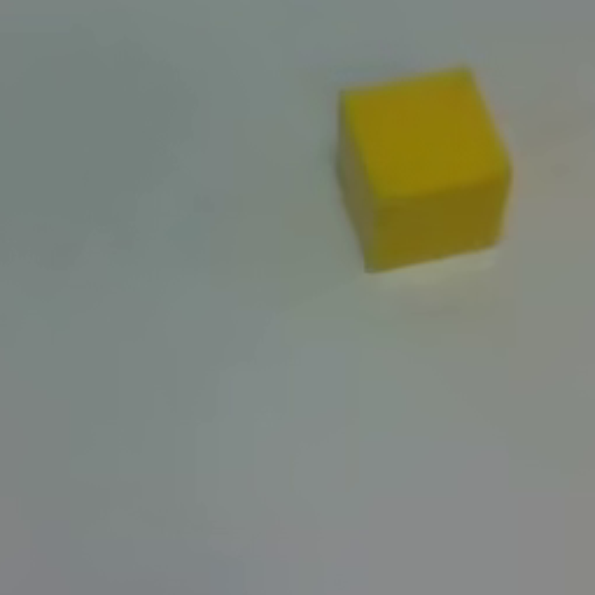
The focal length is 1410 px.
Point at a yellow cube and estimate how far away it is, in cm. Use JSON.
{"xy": [423, 169], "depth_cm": 36.9}
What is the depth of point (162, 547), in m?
0.34
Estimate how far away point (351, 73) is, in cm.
44.6
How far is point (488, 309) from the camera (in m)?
0.39
